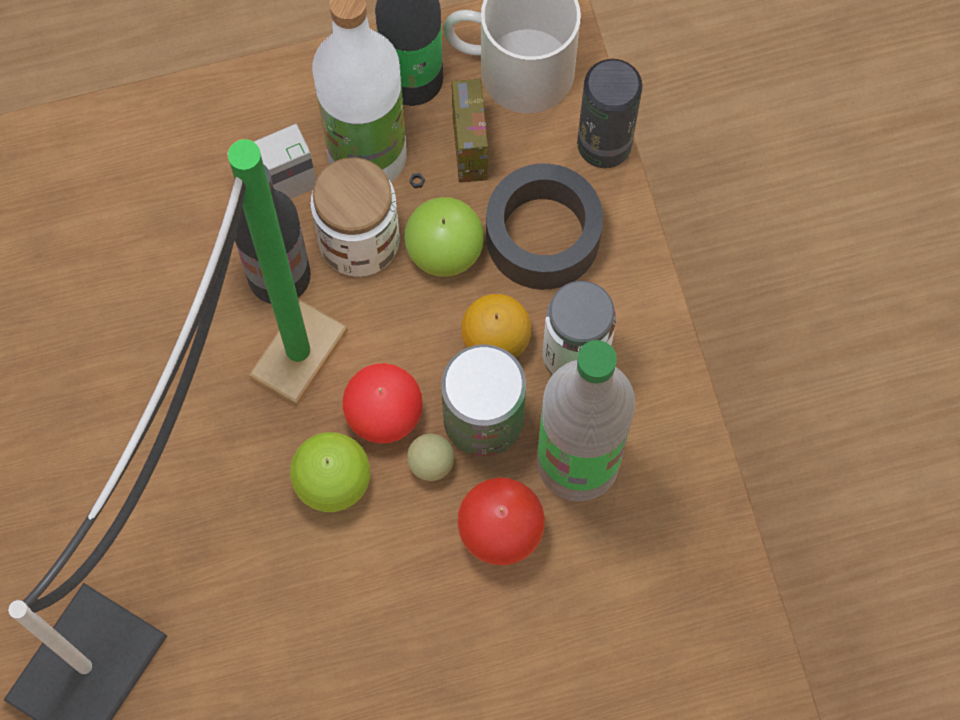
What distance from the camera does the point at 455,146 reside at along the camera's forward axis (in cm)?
188.8

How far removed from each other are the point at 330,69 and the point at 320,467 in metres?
0.347

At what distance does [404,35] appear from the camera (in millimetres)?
1772

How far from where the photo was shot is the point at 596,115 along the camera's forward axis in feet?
5.841

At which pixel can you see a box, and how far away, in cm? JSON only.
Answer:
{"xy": [470, 130], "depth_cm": 181.3}

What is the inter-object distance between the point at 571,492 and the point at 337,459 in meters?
0.212

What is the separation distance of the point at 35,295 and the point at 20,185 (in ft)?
0.376

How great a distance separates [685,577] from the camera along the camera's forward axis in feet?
5.782

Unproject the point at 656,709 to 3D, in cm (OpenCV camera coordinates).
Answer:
(15.5, 30.8, 172.6)

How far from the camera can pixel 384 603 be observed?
175.5 cm

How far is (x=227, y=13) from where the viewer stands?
115.12 inches

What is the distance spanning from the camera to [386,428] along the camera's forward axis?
175.0 centimetres

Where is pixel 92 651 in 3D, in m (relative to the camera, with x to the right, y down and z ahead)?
(-0.341, 0.257, 1.726)

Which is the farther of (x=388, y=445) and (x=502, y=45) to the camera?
(x=502, y=45)

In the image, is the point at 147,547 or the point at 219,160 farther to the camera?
the point at 219,160

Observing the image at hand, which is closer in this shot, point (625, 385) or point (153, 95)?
point (625, 385)

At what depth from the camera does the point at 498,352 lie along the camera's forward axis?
67.43 inches

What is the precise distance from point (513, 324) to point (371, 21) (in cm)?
125.1

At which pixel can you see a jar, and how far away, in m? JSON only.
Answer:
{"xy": [355, 216], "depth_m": 1.746}
